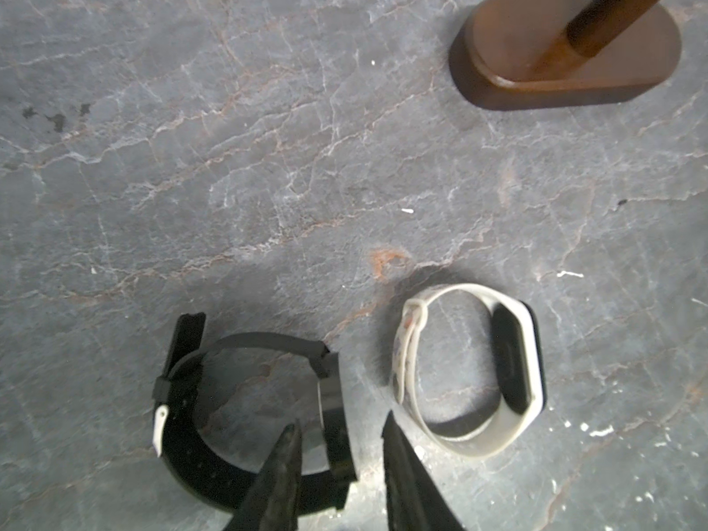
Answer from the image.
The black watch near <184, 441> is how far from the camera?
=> Approximately 10.4 centimeters.
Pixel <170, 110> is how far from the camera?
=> Approximately 12.7 centimeters.
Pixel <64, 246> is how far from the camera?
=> Approximately 11.3 centimeters.
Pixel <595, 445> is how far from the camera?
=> Approximately 15.1 centimeters.
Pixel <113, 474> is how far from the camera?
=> Approximately 10.8 centimeters.
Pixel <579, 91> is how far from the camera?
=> Approximately 15.5 centimeters.
